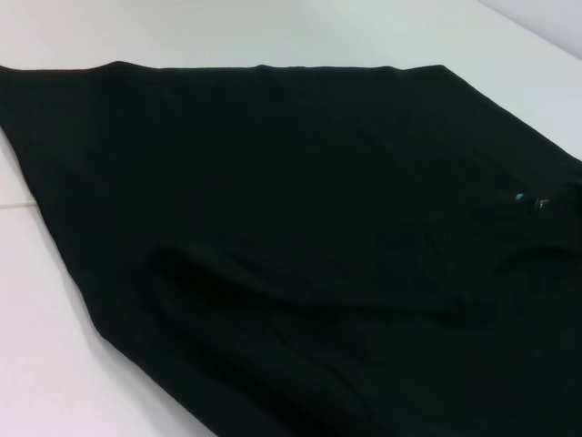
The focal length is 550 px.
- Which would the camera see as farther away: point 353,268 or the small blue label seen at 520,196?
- the small blue label seen at 520,196
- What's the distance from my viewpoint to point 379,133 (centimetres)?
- about 50 cm
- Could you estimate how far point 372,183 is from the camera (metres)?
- about 0.43 m
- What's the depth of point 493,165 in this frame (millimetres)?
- about 509 mm
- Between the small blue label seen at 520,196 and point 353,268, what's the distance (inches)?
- about 8 in
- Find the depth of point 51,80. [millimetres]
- about 416 mm
